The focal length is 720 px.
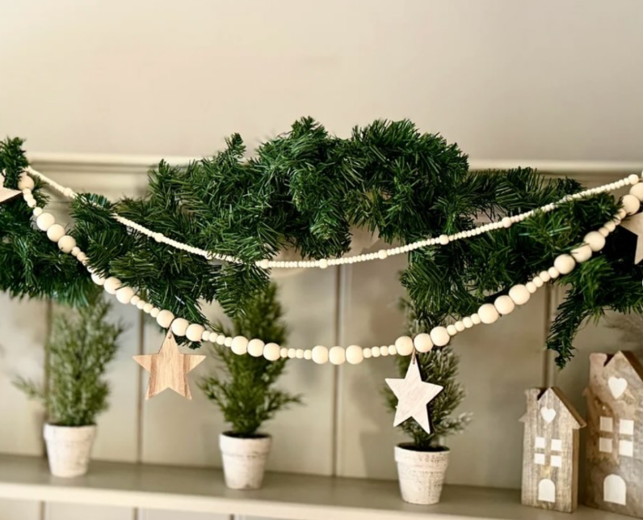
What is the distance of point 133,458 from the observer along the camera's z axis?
96cm

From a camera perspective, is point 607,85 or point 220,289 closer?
point 220,289

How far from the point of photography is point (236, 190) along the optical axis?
0.73m

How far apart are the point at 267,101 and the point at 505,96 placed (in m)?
0.31

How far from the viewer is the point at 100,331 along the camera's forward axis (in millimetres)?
914

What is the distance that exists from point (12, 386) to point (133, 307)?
203mm

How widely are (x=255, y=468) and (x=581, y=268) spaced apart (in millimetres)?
440

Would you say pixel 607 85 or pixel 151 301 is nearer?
pixel 151 301

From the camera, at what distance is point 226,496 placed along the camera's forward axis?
815 mm

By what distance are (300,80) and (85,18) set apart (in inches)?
12.3

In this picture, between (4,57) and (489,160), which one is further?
(4,57)

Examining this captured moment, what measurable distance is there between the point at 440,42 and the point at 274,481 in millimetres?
594

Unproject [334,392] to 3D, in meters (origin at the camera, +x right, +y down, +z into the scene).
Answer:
(0.02, 0.17, 0.92)

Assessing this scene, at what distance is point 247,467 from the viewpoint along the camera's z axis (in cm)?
85

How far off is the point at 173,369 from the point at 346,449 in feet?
0.93

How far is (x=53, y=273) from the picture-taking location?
2.61 ft

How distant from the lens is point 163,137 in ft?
3.17

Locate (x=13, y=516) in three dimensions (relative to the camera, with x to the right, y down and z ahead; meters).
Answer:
(-0.41, 0.34, 0.96)

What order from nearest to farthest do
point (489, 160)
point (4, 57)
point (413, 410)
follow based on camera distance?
point (413, 410) < point (489, 160) < point (4, 57)

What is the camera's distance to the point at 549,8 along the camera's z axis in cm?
91

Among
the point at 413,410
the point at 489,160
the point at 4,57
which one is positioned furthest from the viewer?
the point at 4,57

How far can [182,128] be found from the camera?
3.17ft

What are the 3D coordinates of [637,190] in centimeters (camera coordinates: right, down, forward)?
(30, -7, 68)
